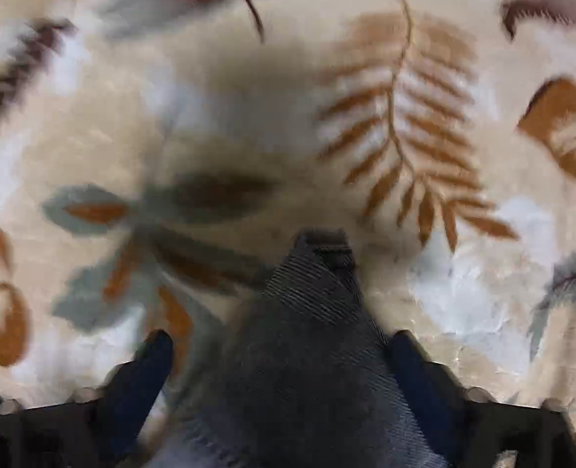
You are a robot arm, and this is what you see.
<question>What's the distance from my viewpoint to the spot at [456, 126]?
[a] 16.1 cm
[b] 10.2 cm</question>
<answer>a</answer>
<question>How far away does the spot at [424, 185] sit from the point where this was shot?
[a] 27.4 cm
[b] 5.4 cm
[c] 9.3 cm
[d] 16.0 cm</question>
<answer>d</answer>
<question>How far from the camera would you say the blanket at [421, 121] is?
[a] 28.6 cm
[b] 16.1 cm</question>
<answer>b</answer>
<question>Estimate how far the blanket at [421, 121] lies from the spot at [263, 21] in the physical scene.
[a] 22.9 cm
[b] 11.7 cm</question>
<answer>b</answer>
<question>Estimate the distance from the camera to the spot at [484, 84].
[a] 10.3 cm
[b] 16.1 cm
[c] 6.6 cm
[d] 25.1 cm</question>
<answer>b</answer>
